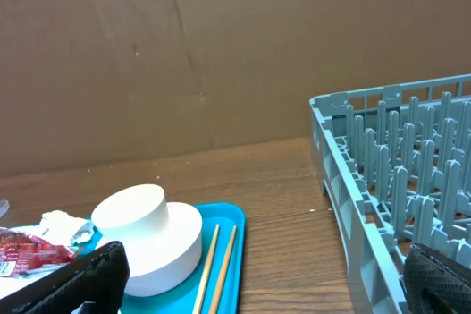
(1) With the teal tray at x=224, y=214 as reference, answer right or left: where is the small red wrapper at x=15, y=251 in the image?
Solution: left
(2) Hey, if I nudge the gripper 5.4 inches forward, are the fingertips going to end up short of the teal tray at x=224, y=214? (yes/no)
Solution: yes
